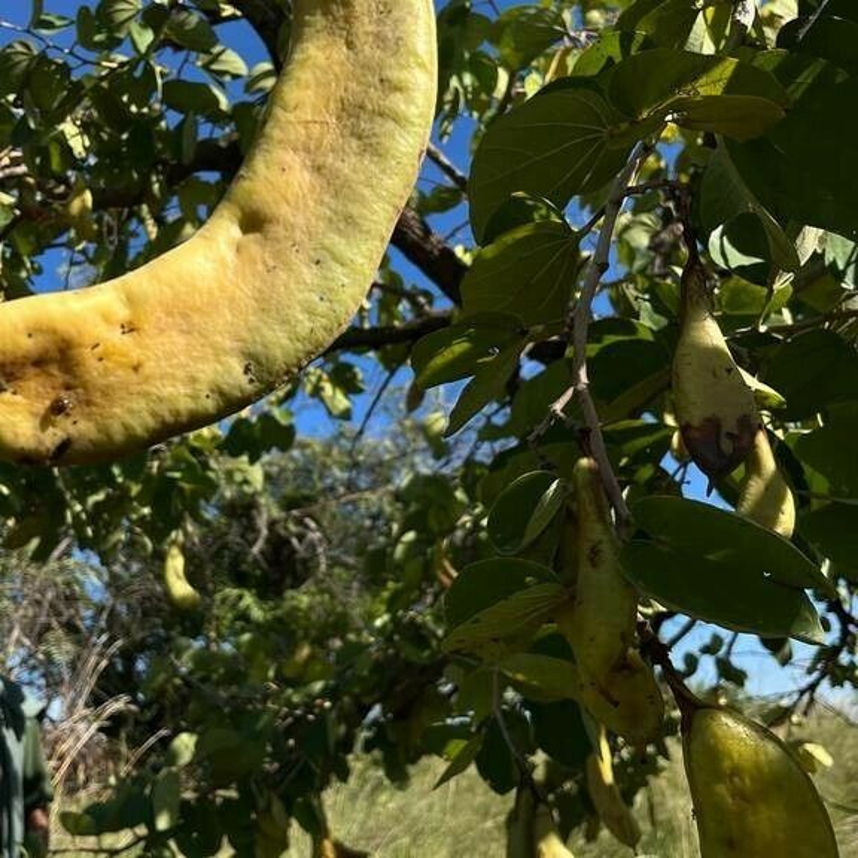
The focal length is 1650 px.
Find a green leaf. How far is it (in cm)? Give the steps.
Pixel: (721, 592)
Opposite edges: (623, 557), (824, 633)
Size in pixels = √((824 - 623)² + (633 - 557)²) = 215 px
Actual size ≈ 9.3 cm
Distance from the camera = focal length × actual size / size in pixels = 1650 × 9.3 / 215 = 71.4 cm
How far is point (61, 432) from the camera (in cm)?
60.8
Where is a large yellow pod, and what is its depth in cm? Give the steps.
Pixel: (751, 791)
Opposite edges: (685, 715), (809, 857)
Size in pixels = √((809 - 685)² + (857 - 715)²) = 189 px
Actual size ≈ 7.3 cm
Distance from the camera = focal length × actual size / size in pixels = 1650 × 7.3 / 189 = 63.7 cm
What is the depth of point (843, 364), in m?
0.98
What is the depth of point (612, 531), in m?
0.73
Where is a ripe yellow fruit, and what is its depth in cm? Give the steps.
Pixel: (607, 623)
Opposite edges: (580, 462), (630, 739)
Size in pixels = √((630 - 580)² + (739 - 462)²) = 281 px
Actual size ≈ 11.9 cm
Distance from the camera = focal length × actual size / size in pixels = 1650 × 11.9 / 281 = 69.9 cm
